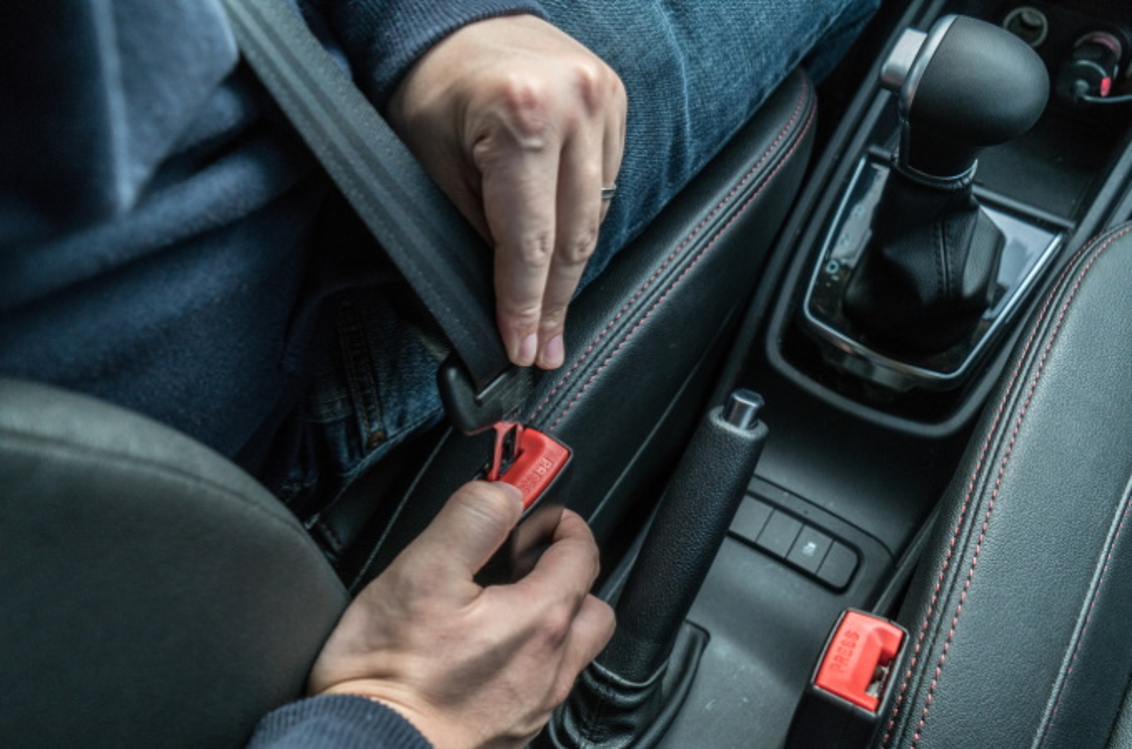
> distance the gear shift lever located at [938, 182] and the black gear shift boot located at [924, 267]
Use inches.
Looks like 1.9 inches.
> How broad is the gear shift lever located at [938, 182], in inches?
It measures about 2.4 inches.
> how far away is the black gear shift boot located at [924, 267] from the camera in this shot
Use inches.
It's about 28.1 inches away.
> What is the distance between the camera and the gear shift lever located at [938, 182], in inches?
Close to 26.9 inches.
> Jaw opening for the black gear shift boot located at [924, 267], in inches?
Around 3.7 inches across.
